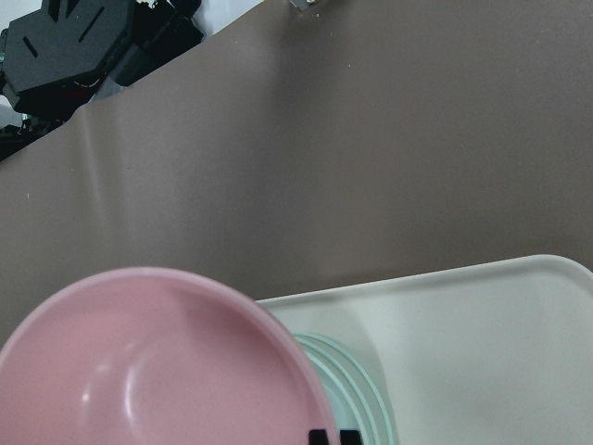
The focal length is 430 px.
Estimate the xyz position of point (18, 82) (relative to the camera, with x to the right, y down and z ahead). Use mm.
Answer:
(-378, -189, 579)

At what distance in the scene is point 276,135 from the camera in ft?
1.315

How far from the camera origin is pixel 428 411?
1.019 feet

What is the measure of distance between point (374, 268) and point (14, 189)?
567 millimetres

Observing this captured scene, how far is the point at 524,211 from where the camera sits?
292 mm

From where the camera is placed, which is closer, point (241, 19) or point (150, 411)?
point (150, 411)

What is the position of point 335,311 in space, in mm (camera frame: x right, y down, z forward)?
(31, 75, 353)

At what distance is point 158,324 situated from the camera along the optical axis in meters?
0.196

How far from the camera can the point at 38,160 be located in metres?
0.604

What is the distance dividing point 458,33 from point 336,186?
149 millimetres

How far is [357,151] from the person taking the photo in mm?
358

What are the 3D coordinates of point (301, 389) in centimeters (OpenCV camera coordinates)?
(0.2, 7.5, 19.0)

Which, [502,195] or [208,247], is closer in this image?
[502,195]

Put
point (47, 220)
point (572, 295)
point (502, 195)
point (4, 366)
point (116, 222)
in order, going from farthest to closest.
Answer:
point (47, 220), point (116, 222), point (502, 195), point (572, 295), point (4, 366)

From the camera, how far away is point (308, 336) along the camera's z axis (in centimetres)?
30.8

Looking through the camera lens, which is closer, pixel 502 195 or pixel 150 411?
pixel 150 411

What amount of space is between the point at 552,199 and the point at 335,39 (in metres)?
0.220

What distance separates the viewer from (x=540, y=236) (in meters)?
0.286

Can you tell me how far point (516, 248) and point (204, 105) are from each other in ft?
1.070

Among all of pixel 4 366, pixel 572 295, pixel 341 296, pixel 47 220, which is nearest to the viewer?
pixel 4 366

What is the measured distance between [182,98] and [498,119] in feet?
1.053

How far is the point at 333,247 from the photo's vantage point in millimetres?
362
